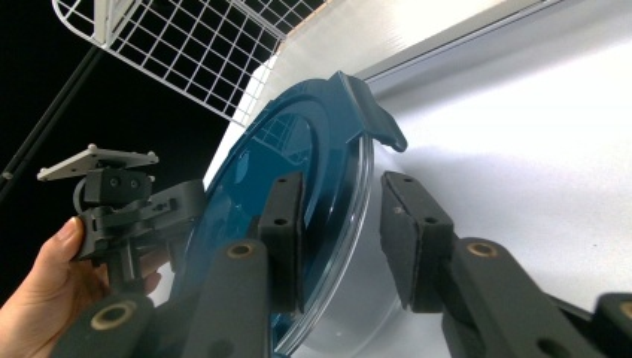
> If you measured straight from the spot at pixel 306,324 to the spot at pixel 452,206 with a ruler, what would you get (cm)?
About 9.2 centimeters.
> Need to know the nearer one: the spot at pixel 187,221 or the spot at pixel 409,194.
The spot at pixel 409,194.
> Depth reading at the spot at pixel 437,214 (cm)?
About 7.3 centimeters.
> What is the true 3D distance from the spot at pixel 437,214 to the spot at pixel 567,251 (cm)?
About 6.4 centimeters.
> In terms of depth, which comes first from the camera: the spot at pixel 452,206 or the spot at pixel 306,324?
The spot at pixel 306,324.
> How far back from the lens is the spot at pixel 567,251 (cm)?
About 10.4 centimeters.
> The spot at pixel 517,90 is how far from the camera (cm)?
About 14.5 centimeters.
